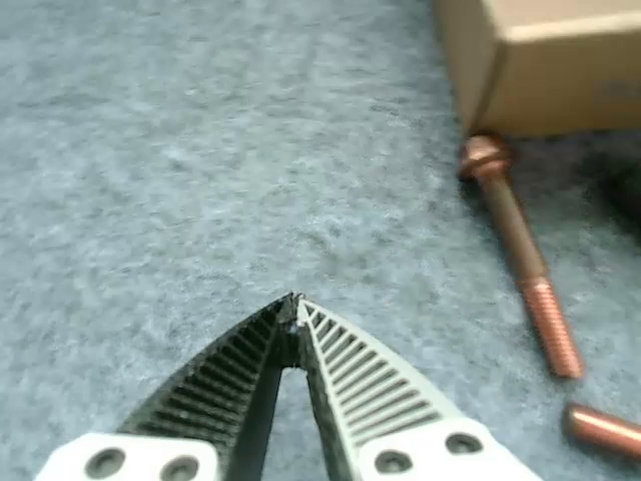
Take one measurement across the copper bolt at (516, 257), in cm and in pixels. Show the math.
Physical size ~ 7.4 cm
Edge pixels: (474, 136), (557, 374)
Size in the image = sqrt((557 - 474)**2 + (374 - 136)**2) = 252 px
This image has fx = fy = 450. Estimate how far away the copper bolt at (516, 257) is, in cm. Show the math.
Distance = focal length * physical size / size in the image = 450 * 7.4 / 252 = 13.2 cm
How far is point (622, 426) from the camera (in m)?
0.12
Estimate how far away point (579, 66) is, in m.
0.12
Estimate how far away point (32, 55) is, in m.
0.18
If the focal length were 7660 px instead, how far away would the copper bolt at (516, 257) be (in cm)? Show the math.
Distance = focal length * physical size / size in the image = 7660 * 7.4 / 252 = 224.9 cm
